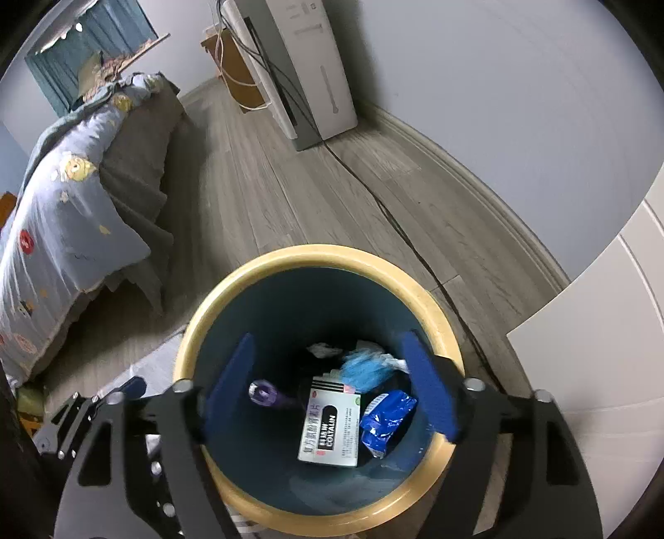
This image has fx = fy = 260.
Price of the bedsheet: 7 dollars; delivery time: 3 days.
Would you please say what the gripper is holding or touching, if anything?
It doesn't appear to be holding anything.
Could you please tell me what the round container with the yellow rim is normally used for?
It is normally used for holding rubbish until it is thrown out.
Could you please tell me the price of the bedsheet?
7 dollars
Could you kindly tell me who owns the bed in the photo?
Sorry, I can't tell from the photo.
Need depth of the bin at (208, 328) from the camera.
The camera is 24 cm from the bin at (208, 328).
